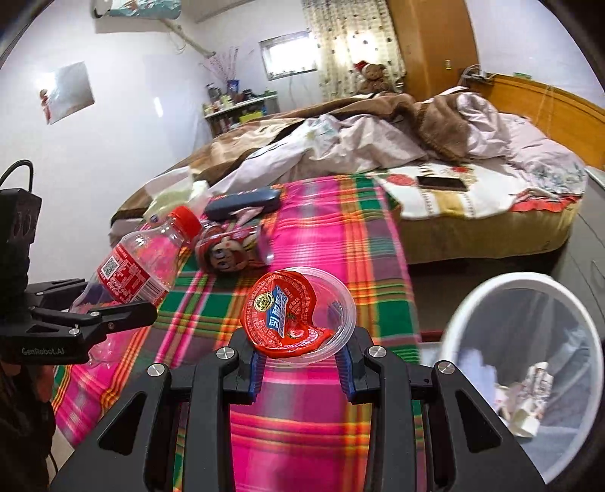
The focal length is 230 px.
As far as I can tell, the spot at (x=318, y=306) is 9 cm from the camera.
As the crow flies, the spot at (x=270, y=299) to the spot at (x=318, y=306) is 2 cm.
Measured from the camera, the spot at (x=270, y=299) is 9 cm away.
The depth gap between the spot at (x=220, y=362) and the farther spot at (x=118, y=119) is 101 cm.
